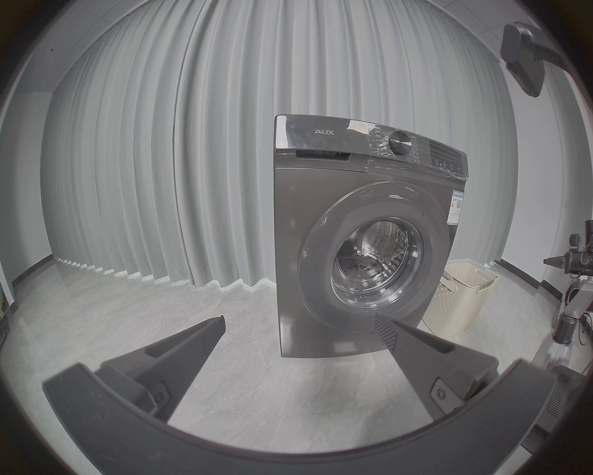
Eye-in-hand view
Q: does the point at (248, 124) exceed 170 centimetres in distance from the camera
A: No
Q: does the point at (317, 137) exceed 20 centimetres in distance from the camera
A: Yes
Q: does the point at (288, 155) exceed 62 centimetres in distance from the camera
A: No
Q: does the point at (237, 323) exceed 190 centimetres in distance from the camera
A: No
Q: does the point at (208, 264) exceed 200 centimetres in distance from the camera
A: No
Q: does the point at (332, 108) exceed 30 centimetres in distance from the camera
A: Yes
